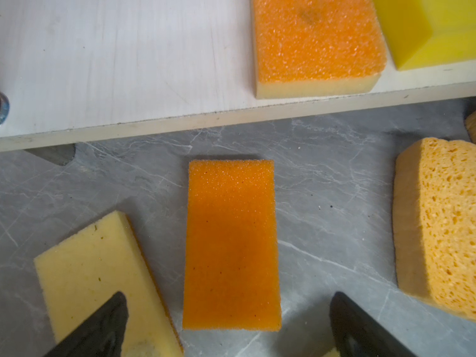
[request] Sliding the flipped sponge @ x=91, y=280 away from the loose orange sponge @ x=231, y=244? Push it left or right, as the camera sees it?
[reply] left
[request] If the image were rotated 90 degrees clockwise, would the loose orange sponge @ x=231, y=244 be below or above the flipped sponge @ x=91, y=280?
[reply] below
